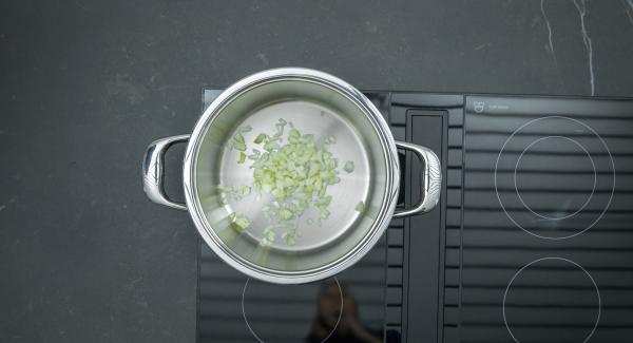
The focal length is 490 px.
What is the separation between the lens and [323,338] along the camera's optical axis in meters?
0.87

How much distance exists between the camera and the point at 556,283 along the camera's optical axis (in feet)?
2.97

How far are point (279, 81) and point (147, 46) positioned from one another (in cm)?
30

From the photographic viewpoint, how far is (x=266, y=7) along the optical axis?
0.96m

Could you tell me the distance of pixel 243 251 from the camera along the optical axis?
86cm

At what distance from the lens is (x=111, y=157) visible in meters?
0.96

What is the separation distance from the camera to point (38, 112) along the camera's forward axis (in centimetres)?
96

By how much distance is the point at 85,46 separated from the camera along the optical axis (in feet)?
3.14

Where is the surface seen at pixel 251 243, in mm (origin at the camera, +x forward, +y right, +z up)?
(898, -118, -130)

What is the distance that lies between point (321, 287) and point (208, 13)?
0.56 metres

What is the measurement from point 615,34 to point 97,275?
113cm

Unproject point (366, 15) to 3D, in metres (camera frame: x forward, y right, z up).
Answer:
(0.96, 0.10, 0.30)

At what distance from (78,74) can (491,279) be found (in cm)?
87

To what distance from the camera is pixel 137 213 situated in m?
0.96

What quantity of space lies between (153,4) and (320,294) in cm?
63

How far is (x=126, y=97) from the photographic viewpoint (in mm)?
959

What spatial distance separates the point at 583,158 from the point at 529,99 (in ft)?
0.50

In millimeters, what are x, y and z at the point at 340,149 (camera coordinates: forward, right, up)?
(924, 44, 41)
